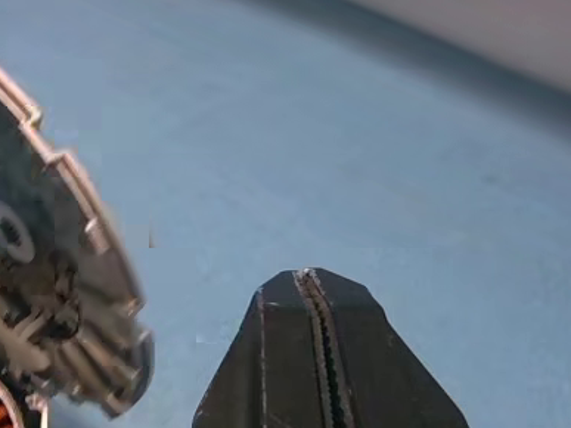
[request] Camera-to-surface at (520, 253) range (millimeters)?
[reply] 339
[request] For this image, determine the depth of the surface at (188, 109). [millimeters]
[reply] 397
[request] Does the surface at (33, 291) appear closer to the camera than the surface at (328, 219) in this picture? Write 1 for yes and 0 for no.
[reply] 1
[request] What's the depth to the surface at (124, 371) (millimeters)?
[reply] 129
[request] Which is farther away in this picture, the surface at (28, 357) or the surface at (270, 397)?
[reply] surface at (28, 357)
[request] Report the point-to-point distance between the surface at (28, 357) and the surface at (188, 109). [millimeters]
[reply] 272
